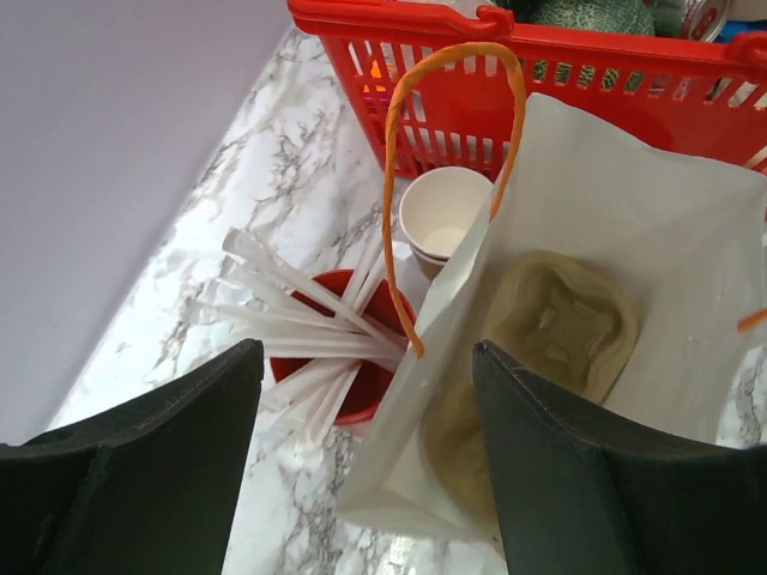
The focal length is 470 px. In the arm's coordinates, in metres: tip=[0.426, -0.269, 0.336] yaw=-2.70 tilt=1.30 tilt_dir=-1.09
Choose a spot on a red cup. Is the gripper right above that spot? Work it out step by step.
Red cup: at (368, 388)
Spot straight below the gripper: (423, 447)
Error right in the image ~ -0.048 m
Error up in the image ~ 0.053 m
Image right, in the arm's axes = (cos(yaw), sin(yaw)) = (cos(-2.70), sin(-2.70)) = (-0.904, -0.427)
Image up, in the arm's axes = (-sin(yaw), cos(yaw)) = (0.427, -0.904)
Move = error right * image right + error up * image up = -0.048 * (-0.904, -0.427) + 0.053 * (0.427, -0.904) = (0.066, -0.027) m
Goal = tip + move = (0.426, -0.269) + (0.066, -0.027) = (0.492, -0.296) m
Distance to move = sqrt(0.066**2 + (-0.027)**2) = 0.071 m
Lined up (within 0.02 m)? 0.071 >= 0.02, so no
